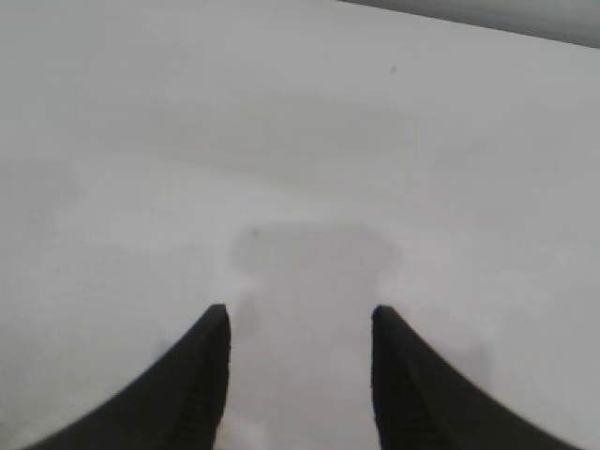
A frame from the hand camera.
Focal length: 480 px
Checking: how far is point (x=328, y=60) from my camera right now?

286 mm

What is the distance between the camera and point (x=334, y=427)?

214 mm

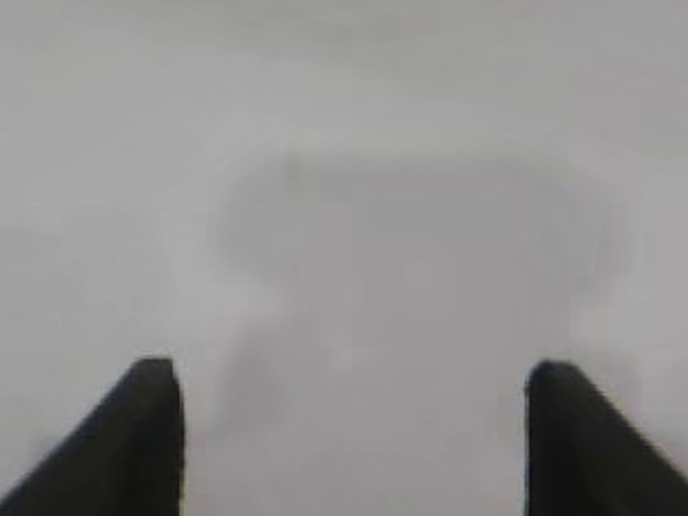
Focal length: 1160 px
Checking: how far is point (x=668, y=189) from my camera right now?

238 mm

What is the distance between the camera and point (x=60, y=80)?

251 mm

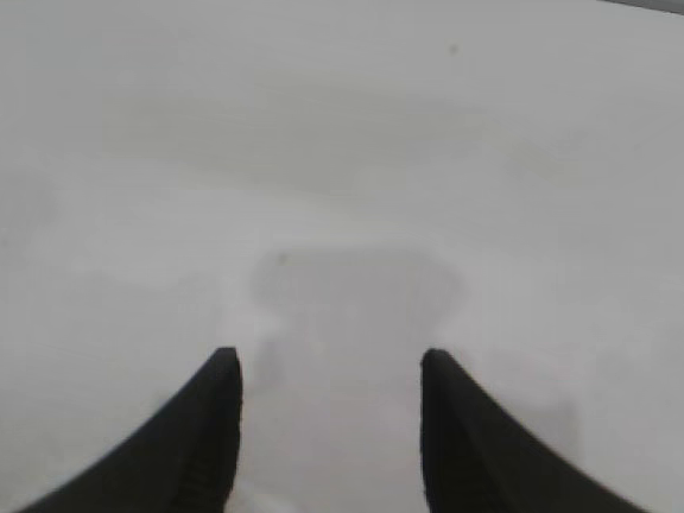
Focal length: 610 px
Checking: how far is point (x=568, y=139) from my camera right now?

262 mm

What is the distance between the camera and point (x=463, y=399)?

100 mm

